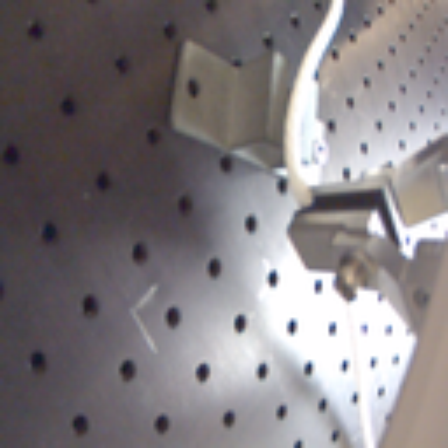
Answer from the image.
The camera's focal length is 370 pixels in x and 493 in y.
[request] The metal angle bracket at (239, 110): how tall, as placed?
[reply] 28 mm
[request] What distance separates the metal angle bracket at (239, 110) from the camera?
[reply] 152 mm
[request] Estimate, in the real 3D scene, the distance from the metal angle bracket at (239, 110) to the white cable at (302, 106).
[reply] 27 mm
